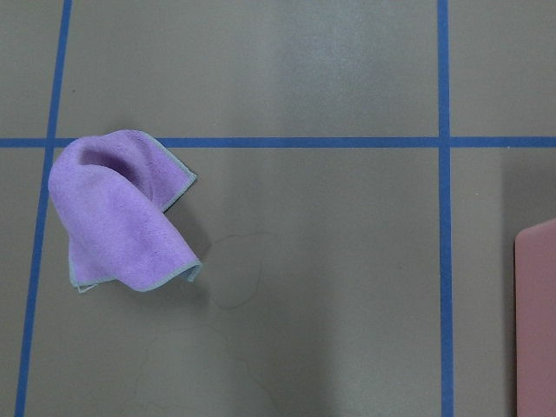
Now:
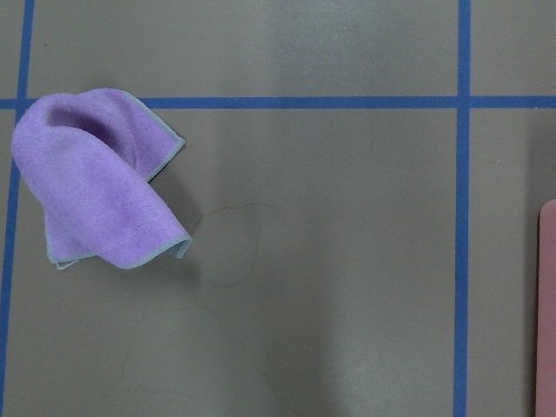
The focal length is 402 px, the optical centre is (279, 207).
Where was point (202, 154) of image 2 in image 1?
[212, 187]
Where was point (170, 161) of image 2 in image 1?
[183, 194]
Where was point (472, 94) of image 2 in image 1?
[451, 135]
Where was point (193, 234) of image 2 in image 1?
[202, 259]
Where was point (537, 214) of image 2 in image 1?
[512, 242]
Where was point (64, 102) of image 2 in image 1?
[94, 144]
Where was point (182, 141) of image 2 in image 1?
[194, 176]
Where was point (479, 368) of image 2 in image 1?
[465, 384]
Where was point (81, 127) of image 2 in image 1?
[106, 165]
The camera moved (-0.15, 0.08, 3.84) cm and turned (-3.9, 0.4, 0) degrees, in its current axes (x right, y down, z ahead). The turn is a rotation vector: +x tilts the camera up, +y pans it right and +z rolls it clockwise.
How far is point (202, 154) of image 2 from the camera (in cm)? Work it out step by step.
In image 1: (212, 187)
Lens distortion: small
Without the rotation = (212, 187) rotated by (3.9, -0.4, 0) degrees = (209, 159)
Shift in x = 209 − 202 = 7 px, too small to triangulate
Depth by eye ≈ 35.5 cm
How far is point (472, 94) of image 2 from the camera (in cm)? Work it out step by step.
In image 1: (451, 135)
Lens distortion: small
Without the rotation = (451, 135) rotated by (3.9, -0.4, 0) degrees = (450, 107)
Shift in x = 450 − 472 = -22 px
Pixels from centre = 450 − 279 = 171 px
Depth = (focal length × move right − pixels from centre × move ahead) ÷ shift = (402 × (-0.15) − 171 × 3.84) ÷ (-22) = (-60.3 − 656.64) ÷ (-22) = -716.94 ÷ (-22) = 32.6 cm
